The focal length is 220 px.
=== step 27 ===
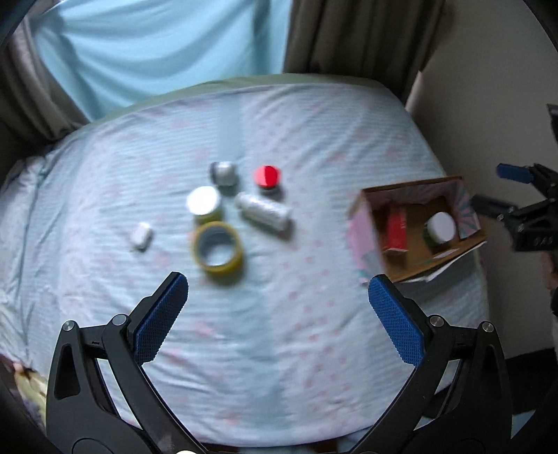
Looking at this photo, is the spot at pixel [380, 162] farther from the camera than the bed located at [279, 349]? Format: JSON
{"answer": true}
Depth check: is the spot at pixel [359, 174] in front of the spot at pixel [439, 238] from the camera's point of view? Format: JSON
{"answer": false}
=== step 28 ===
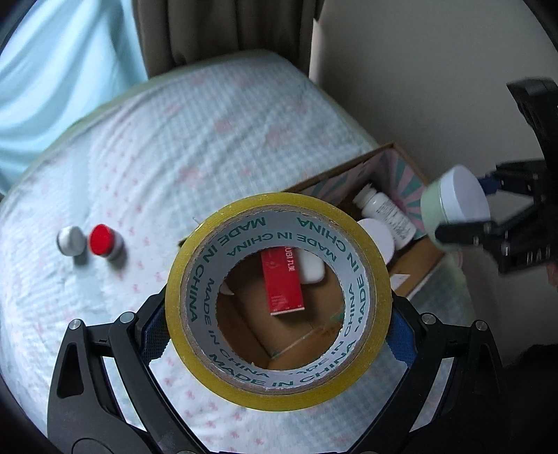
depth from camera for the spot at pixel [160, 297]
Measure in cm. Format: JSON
{"answer_cm": 8.3}
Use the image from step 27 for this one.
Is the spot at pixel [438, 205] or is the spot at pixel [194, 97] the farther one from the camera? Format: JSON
{"answer": "spot at pixel [194, 97]"}
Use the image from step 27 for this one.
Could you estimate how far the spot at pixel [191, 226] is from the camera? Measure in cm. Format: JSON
{"answer_cm": 43.6}
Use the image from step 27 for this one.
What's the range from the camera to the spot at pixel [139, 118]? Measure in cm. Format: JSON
{"answer_cm": 57.0}
